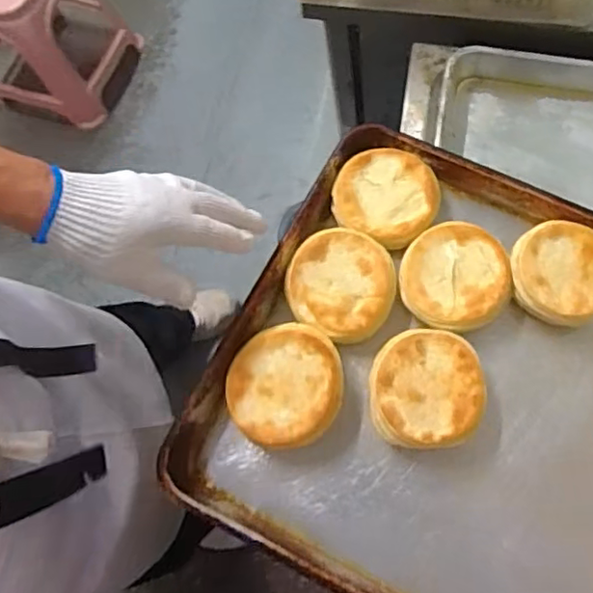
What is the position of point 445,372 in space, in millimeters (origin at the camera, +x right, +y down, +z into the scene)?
(141, 68, 561)

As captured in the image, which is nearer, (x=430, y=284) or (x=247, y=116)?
(x=430, y=284)

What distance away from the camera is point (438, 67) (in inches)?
29.27

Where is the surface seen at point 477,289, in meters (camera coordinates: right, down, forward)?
(0.179, -0.008, 0.578)

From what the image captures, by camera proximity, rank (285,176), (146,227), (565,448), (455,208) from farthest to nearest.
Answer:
(285,176)
(455,208)
(565,448)
(146,227)

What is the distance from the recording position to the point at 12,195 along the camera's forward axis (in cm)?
48.4

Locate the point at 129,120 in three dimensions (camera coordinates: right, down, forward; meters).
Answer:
(-0.477, -0.524, 1.795)

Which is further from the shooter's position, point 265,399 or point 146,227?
point 265,399

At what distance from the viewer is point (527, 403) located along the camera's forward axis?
586mm

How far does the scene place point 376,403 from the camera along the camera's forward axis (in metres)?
0.560

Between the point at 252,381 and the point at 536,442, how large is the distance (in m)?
0.274

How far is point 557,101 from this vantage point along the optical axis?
2.305 feet

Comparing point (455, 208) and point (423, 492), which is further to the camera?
point (455, 208)

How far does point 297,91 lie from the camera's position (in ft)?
5.671

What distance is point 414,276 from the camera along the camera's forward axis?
0.598 m

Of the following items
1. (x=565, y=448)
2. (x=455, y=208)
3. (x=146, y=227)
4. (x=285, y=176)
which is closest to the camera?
(x=146, y=227)

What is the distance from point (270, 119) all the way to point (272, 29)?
36.5cm

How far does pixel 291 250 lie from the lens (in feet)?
2.023

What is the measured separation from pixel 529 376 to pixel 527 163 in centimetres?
27.2

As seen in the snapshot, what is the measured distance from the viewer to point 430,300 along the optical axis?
0.589m

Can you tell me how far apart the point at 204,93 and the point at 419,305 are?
143.1 centimetres

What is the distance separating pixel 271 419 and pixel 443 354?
16.7cm
